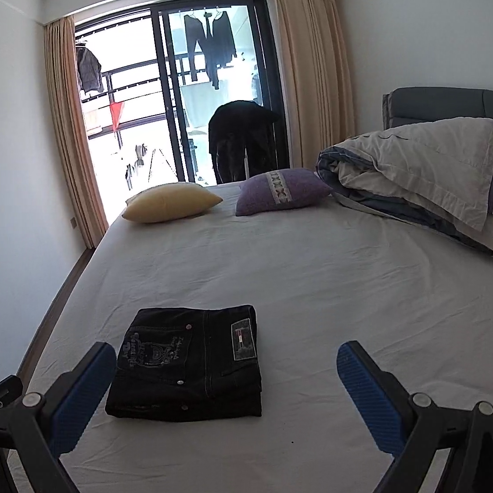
Does sliding the yellow pillow located at <177, 200> across to the jeans located at <187, 365> bring it closer to the camera or take it farther from the camera?

closer

Given the jeans located at <187, 365>, is the yellow pillow located at <177, 200> down or up from it in the picture?

up

